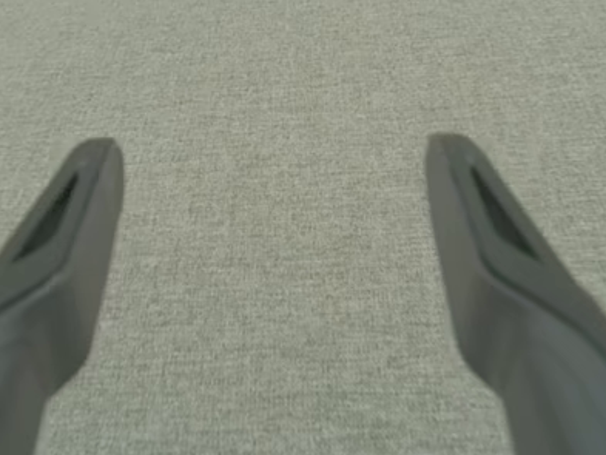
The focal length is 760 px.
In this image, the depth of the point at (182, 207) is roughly 26.4cm.
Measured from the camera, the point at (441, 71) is 30.6cm away.
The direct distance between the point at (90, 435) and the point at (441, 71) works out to 18.8cm.
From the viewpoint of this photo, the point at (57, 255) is 8.6cm away.
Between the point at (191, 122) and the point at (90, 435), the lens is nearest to the point at (90, 435).
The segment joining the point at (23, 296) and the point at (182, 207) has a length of 18.4cm.
